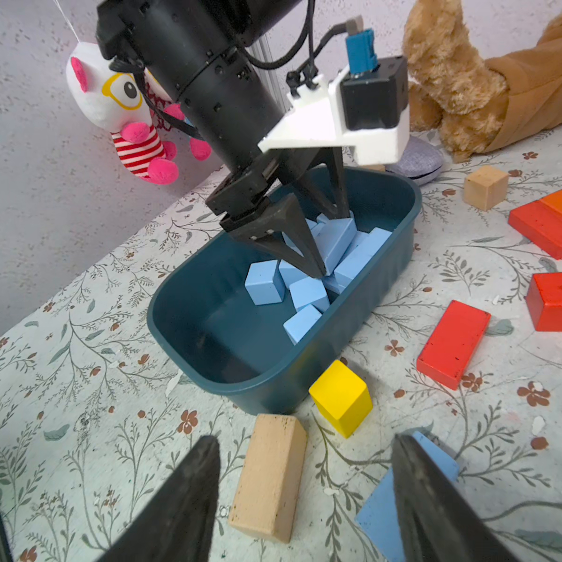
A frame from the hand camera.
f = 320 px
Question: I'm trying to aim at the tan brick located at (269,477) — tell me the sideways and up/down shift. In centimetres, please.
Answer: left: 2.3, then down: 9.6

Question: The yellow cube left of the gripper? Answer yes or no.
Answer: No.

Question: How far apart are the fingertips and the light blue brick located at (335,238), in centimetres?
Answer: 20.6

Question: Exercise: find the lateral displacement from the fingertips to the dark teal tray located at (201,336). In centimetres, please.
Answer: left: 10.6

